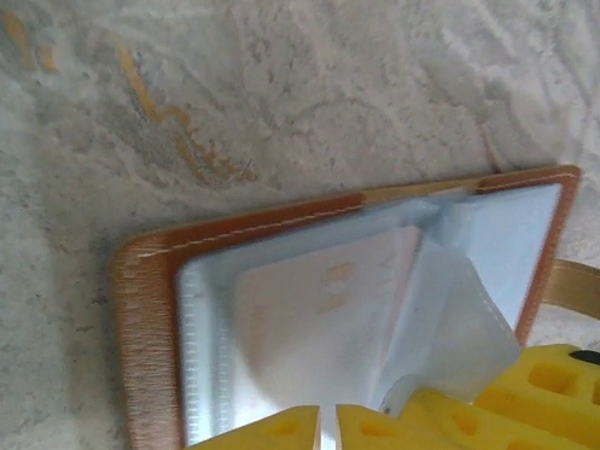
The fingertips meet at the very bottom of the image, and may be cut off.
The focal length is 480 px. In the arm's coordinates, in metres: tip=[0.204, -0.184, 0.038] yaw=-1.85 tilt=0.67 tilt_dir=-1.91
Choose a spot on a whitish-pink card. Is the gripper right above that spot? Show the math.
Whitish-pink card: at (321, 307)
Going straight down, the gripper lands at: (260, 363)
Gap right in the image ≈ 0.018 m
Gap up in the image ≈ 0.008 m
Image right, in the arm's axes = (cos(yaw), sin(yaw)) = (cos(-1.85), sin(-1.85)) = (-0.276, -0.961)
Image up, in the arm's axes = (-sin(yaw), cos(yaw)) = (0.961, -0.276)
Move = gap right × image right + gap up × image up = 0.018 × (-0.276, -0.961) + 0.008 × (0.961, -0.276) = (0.003, -0.020) m
Goal = tip + move = (0.204, -0.184) + (0.003, -0.020) = (0.207, -0.204) m
Length of the move = √(0.003² + (-0.020)²) = 0.02022 m
Lined up (within 0.02 m)? 0.02022 ≥ 0.02, so no
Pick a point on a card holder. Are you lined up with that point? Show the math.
Card holder: at (146, 325)
Going straight down, the gripper lands at: (260, 363)
Gap right in the image ≈ -0.023 m
Gap up in the image ≈ 0.021 m
Image right, in the arm's axes = (cos(yaw), sin(yaw)) = (cos(-1.85), sin(-1.85)) = (-0.276, -0.961)
Image up, in the arm's axes = (-sin(yaw), cos(yaw)) = (0.961, -0.276)
Move = gap right × image right + gap up × image up = -0.023 × (-0.276, -0.961) + 0.021 × (0.961, -0.276) = (0.027, 0.016) m
Goal = tip + move = (0.204, -0.184) + (0.027, 0.016) = (0.231, -0.168) m
Length of the move = √(0.027² + 0.016²) = 0.031 m
Lined up (within 0.02 m)? 0.031 ≥ 0.02, so no
